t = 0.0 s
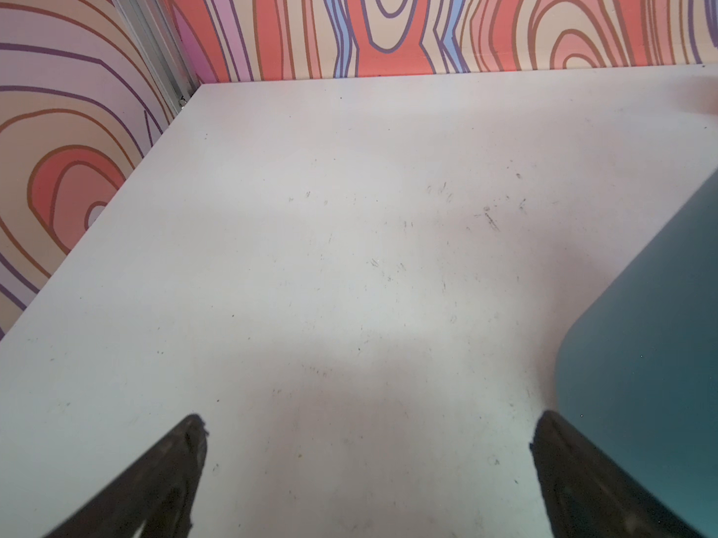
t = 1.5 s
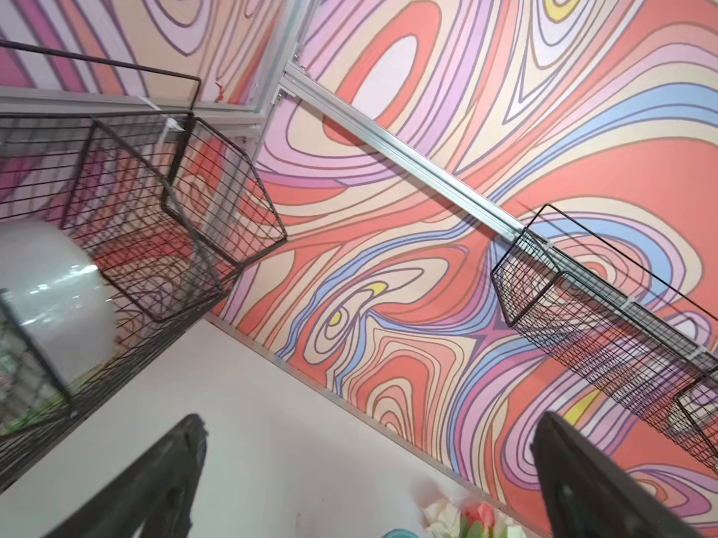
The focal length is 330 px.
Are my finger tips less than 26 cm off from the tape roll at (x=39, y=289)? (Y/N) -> Y
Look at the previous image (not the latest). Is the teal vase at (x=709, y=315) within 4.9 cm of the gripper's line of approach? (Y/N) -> N
